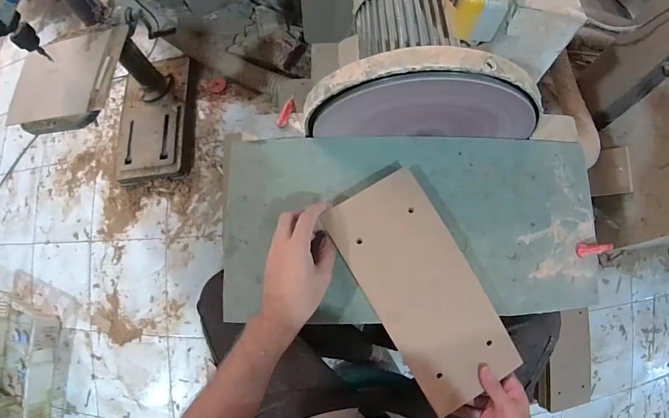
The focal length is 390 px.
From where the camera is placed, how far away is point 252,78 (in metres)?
1.160

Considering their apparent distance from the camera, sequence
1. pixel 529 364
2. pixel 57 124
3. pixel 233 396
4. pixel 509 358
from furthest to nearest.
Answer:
pixel 57 124, pixel 529 364, pixel 509 358, pixel 233 396

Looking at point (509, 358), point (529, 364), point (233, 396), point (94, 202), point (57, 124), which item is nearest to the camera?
point (233, 396)

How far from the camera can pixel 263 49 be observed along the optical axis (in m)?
1.171

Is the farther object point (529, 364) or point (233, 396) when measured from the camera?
point (529, 364)

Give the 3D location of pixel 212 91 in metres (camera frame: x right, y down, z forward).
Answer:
(-0.401, -0.391, 1.217)

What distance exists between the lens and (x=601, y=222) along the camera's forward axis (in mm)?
1020

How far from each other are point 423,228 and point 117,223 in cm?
104.2

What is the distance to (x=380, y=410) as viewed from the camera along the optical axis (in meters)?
0.510

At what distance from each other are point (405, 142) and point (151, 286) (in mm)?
913

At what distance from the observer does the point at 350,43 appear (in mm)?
570

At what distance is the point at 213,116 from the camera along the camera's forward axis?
3.941 feet

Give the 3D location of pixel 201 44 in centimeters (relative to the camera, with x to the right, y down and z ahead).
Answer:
(-45.2, -56.7, 121.2)

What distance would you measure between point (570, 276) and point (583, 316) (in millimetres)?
469

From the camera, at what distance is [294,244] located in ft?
1.370

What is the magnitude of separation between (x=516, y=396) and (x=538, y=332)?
20.3cm

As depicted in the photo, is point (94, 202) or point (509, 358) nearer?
point (509, 358)

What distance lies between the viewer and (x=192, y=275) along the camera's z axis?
1.092 m

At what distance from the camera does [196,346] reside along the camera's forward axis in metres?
1.038

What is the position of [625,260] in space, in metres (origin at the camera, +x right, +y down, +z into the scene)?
(0.959, 0.160, 1.027)

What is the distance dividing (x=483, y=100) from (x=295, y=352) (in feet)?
1.605

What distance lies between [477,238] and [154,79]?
1.049 m

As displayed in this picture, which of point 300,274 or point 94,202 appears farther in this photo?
point 94,202
